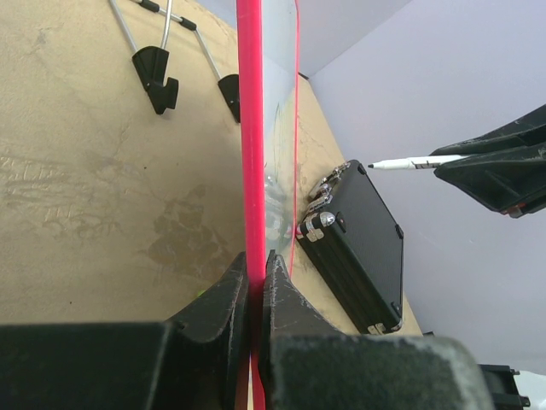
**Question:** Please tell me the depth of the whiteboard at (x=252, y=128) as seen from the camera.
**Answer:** 0.098 m

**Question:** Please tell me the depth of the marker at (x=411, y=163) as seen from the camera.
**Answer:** 0.274 m

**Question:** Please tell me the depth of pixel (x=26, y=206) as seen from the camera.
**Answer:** 0.214 m

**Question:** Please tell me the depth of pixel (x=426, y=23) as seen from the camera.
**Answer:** 0.776 m

